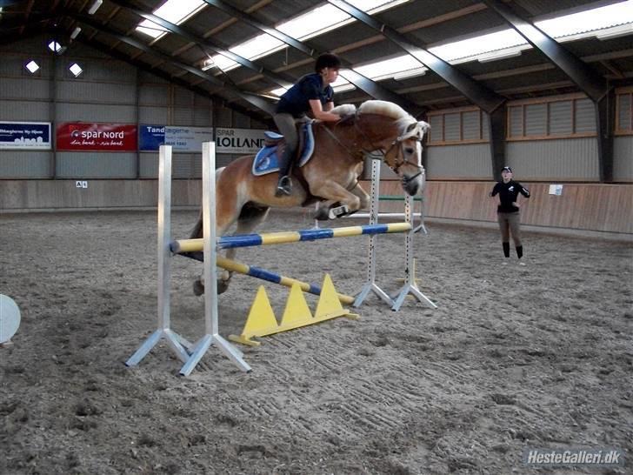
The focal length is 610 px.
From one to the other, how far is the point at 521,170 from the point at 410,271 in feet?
41.5

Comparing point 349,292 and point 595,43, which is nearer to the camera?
point 349,292

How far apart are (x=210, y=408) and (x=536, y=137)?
51.8ft

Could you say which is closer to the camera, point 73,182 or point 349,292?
point 349,292

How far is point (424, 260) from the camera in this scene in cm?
991

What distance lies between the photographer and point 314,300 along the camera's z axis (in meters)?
6.77

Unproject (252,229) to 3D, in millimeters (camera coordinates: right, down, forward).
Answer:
(-644, -83, 6117)

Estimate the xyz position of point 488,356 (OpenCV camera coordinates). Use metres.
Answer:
(1.26, 0.87, 4.44)

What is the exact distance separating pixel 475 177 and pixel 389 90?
13.0 ft

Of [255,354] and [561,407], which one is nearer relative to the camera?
[561,407]

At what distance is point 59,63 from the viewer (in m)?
23.8

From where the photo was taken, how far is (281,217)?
19609 millimetres

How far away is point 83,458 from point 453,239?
36.9 ft

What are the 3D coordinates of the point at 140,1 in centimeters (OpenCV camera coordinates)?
(-508, -682, 1752)

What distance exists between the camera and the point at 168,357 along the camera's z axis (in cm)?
444

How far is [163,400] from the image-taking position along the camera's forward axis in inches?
140

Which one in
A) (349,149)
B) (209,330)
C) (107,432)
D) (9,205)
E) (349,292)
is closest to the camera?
(107,432)

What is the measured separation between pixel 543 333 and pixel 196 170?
23.1 metres

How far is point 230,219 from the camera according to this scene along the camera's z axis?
18.7ft

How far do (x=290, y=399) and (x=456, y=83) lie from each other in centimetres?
1450

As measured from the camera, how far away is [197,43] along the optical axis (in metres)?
19.1

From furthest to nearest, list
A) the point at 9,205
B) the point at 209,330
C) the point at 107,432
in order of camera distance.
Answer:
the point at 9,205
the point at 209,330
the point at 107,432

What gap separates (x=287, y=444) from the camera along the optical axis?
2920mm
